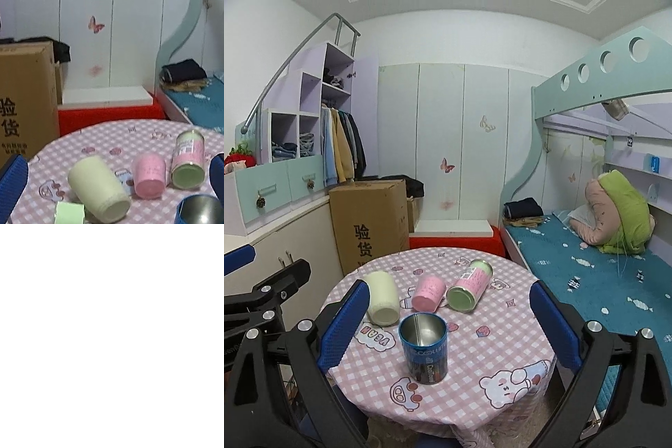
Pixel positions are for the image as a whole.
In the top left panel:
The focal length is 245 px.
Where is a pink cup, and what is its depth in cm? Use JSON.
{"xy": [149, 181], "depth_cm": 40.6}
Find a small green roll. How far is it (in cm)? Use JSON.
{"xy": [68, 221], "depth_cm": 30.7}
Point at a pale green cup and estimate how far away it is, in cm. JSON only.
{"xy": [98, 193], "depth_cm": 35.4}
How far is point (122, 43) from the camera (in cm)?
188.6
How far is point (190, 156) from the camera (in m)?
0.441
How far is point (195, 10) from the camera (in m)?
1.855
